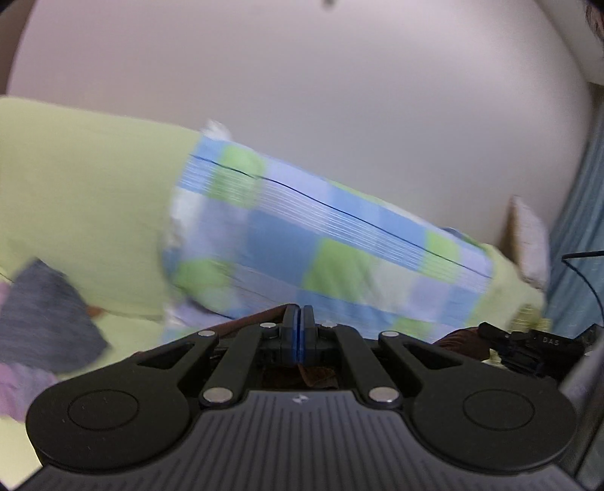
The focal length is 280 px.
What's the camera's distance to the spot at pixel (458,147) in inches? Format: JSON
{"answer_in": 40.0}
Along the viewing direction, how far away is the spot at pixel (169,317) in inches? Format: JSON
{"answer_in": 25.9}
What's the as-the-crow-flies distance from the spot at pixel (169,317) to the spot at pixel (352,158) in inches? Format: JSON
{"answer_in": 30.1}
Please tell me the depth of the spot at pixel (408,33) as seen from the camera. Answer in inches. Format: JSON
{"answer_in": 29.4}
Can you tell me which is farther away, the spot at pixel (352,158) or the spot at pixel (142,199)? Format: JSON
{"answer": "spot at pixel (352,158)"}
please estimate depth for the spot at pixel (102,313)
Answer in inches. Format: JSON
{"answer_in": 22.5}
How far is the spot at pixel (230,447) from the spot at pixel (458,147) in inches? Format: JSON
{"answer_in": 50.1}
